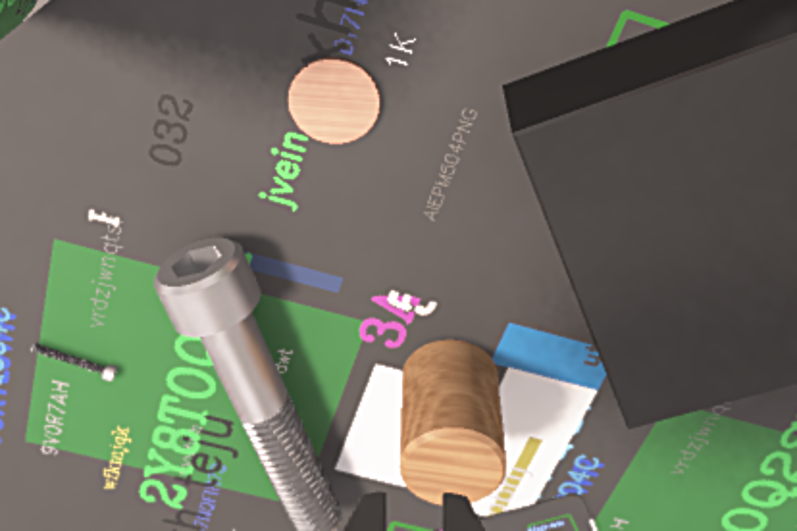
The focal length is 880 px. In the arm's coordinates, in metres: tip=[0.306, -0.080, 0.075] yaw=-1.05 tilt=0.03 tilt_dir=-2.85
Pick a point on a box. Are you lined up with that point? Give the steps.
Box: pixel (788, 174)
Going straight down, the gripper lands at: (418, 200)
Gap right in the image: about 0.082 m
Gap up in the image: about 0.024 m
Image right, in the arm's axes = (cos(yaw), sin(yaw)) = (cos(-1.05), sin(-1.05)) = (0.498, -0.867)
Image up, in the arm's axes = (-sin(yaw), cos(yaw)) = (0.867, 0.498)
Move = gap right * image right + gap up * image up = 0.082 * (0.498, -0.867) + 0.024 * (0.867, 0.498) = (0.062, -0.059) m
New position = tip + move = (0.306, -0.080) + (0.062, -0.059) = (0.368, -0.139) m
Length of the move = sqrt(0.062^2 + (-0.059)^2) = 0.086 m
Lined up (within 0.02 m)? 0.086 >= 0.02, so no
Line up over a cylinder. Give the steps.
Cylinder: pixel (451, 422)
Going straight down, the gripper lands at: (418, 200)
Gap right in the image: about 0.009 m
Gap up in the image: about -0.047 m
Image right, in the arm's axes = (cos(yaw), sin(yaw)) = (cos(-1.05), sin(-1.05)) = (0.498, -0.867)
Image up, in the arm's axes = (-sin(yaw), cos(yaw)) = (0.867, 0.498)
Move = gap right * image right + gap up * image up = 0.009 * (0.498, -0.867) + (-0.047) * (0.867, 0.498) = (-0.036, -0.031) m
New position = tip + move = (0.306, -0.080) + (-0.036, -0.031) = (0.270, -0.111) m
Length of the move = sqrt((-0.036)^2 + (-0.031)^2) = 0.048 m
Already lined up (within 0.02 m)? 0.048 >= 0.02, so no
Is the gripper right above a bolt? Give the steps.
Bolt: pixel (247, 372)
Going straight down, the gripper lands at: (418, 200)
Gap right in the image: about -0.047 m
Gap up in the image: about -0.043 m
Image right, in the arm's axes = (cos(yaw), sin(yaw)) = (cos(-1.05), sin(-1.05)) = (0.498, -0.867)
Image up, in the arm's axes = (-sin(yaw), cos(yaw)) = (0.867, 0.498)
Move = gap right * image right + gap up * image up = -0.047 * (0.498, -0.867) + (-0.043) * (0.867, 0.498) = (-0.061, 0.019) m
New position = tip + move = (0.306, -0.080) + (-0.061, 0.019) = (0.245, -0.061) m
Length of the move = sqrt((-0.061)^2 + 0.019^2) = 0.064 m
Lined up (within 0.02 m)? 0.064 >= 0.02, so no
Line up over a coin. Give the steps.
Coin: pixel (334, 101)
Going straight down, the gripper lands at: (418, 200)
Gap right in the image: about -0.021 m
Gap up in the image: about 0.029 m
Image right, in the arm's axes = (cos(yaw), sin(yaw)) = (cos(-1.05), sin(-1.05)) = (0.498, -0.867)
Image up, in the arm's axes = (-sin(yaw), cos(yaw)) = (0.867, 0.498)
Move = gap right * image right + gap up * image up = -0.021 * (0.498, -0.867) + 0.029 * (0.867, 0.498) = (0.015, 0.033) m
New position = tip + move = (0.306, -0.080) + (0.015, 0.033) = (0.321, -0.047) m
Length of the move = sqrt(0.015^2 + 0.033^2) = 0.036 m
Already lined up (within 0.02 m)? 0.036 >= 0.02, so no
